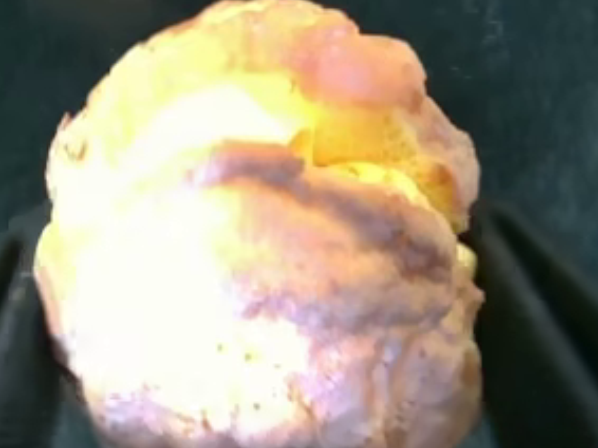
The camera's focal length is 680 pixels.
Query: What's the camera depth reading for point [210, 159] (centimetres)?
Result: 8.1 cm.
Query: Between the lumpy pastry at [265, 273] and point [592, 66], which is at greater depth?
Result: Point [592, 66].
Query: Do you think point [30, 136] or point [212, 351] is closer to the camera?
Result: Point [212, 351].
